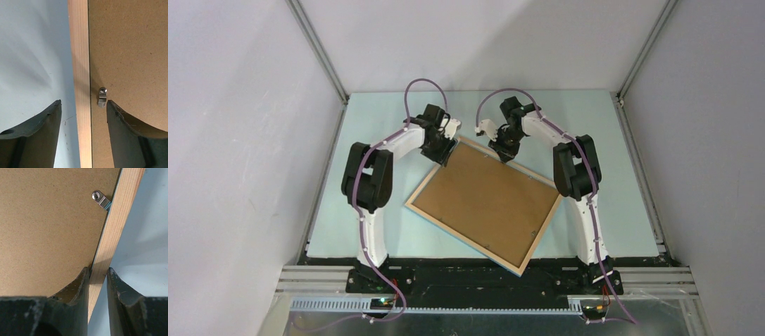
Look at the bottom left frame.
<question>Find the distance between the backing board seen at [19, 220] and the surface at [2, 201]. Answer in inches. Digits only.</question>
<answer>0.8</answer>
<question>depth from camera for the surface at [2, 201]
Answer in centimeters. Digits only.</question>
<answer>13.4</answer>
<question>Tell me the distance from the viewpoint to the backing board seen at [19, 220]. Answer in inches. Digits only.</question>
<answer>5.6</answer>
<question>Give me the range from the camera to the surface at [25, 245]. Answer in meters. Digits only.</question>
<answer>0.152</answer>
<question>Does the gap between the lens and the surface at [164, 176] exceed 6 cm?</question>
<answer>yes</answer>
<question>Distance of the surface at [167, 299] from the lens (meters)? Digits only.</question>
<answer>0.032</answer>
